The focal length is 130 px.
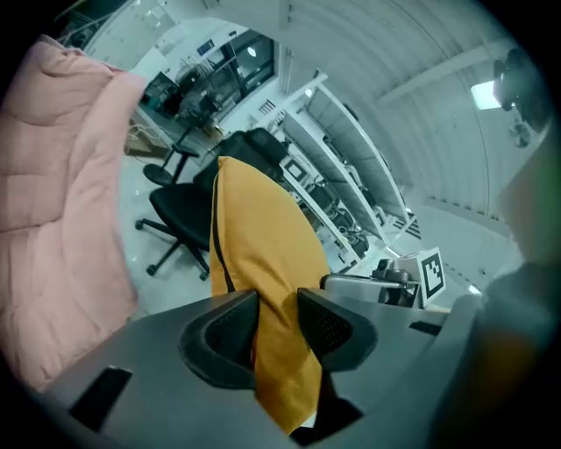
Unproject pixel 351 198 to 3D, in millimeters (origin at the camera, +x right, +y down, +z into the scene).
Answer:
(885, -313, 1434)

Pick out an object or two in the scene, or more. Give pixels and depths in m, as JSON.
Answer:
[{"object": "orange pillow", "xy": [262, 262], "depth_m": 0.100}]

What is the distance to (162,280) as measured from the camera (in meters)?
0.665

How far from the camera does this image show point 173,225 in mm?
541

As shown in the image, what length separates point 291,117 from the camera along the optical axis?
961 mm

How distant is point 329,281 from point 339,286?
0.013 metres

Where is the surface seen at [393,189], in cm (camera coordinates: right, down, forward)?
(131.1, -39.5, 117.5)

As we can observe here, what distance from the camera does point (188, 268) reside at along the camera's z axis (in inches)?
34.93

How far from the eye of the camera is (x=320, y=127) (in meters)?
1.417

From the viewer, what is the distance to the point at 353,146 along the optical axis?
123.9 centimetres

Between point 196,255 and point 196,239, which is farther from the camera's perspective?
point 196,255

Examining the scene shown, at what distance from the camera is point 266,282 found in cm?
9.6

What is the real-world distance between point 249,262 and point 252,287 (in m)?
0.019

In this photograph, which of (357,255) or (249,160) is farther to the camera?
(357,255)

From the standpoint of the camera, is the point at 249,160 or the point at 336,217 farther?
the point at 336,217

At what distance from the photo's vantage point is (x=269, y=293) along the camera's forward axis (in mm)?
93

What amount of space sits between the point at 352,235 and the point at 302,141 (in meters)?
1.276

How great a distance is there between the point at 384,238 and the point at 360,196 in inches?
27.32
